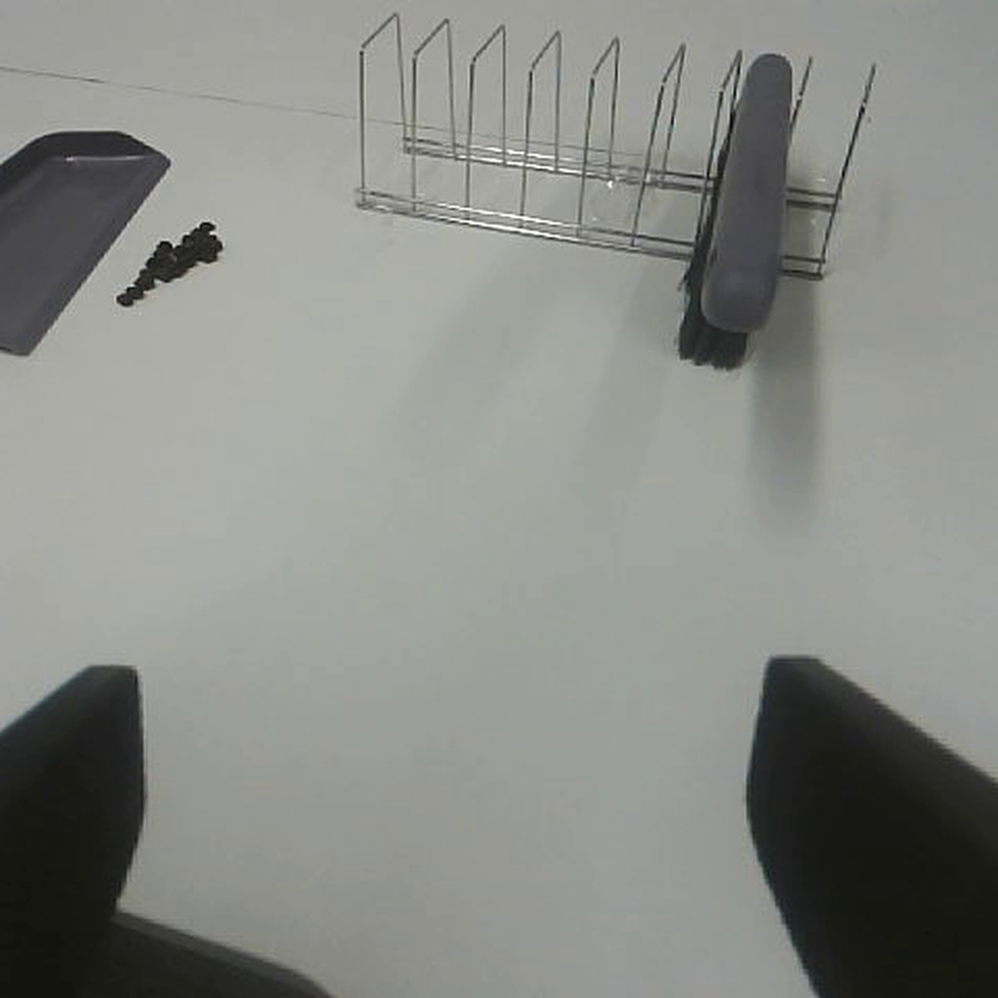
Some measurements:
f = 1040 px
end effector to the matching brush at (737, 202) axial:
347 mm.
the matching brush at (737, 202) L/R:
Right.
